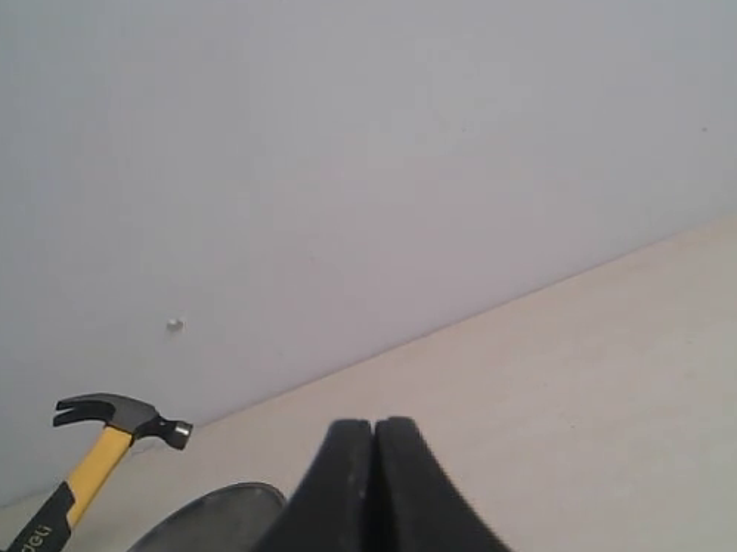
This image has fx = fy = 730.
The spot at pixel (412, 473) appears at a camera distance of 9.6 cm.
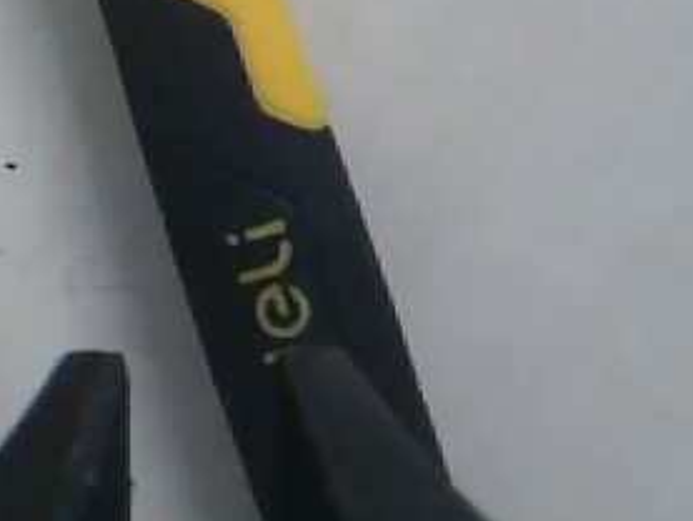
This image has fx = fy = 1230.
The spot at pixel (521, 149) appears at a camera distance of 20.1 cm.
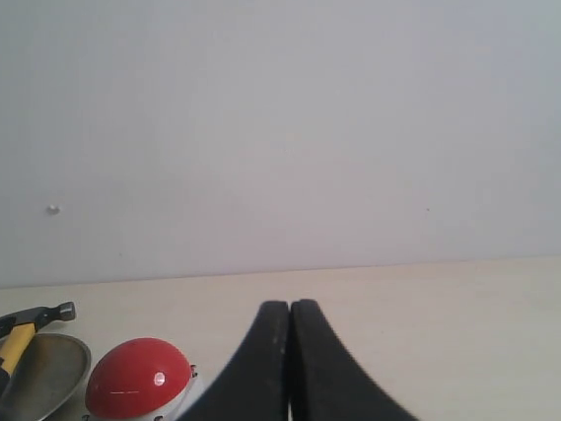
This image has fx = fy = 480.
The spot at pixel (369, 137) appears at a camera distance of 61.5 cm.
